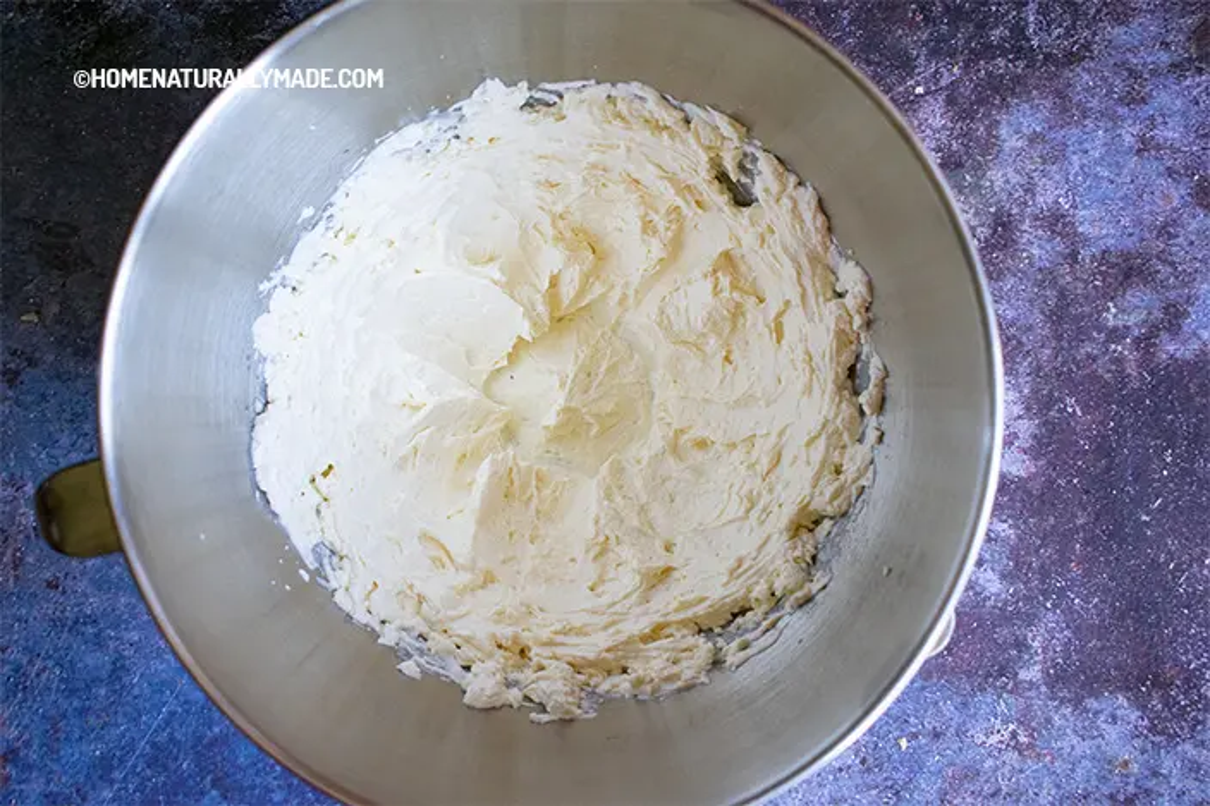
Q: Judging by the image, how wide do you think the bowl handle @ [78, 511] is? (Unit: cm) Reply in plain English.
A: The true width of the bowl handle @ [78, 511] is 2.5 cm.
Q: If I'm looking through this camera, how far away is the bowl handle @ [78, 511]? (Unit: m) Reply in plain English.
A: From where the picture was taken, the bowl handle @ [78, 511] is about 0.378 m away.
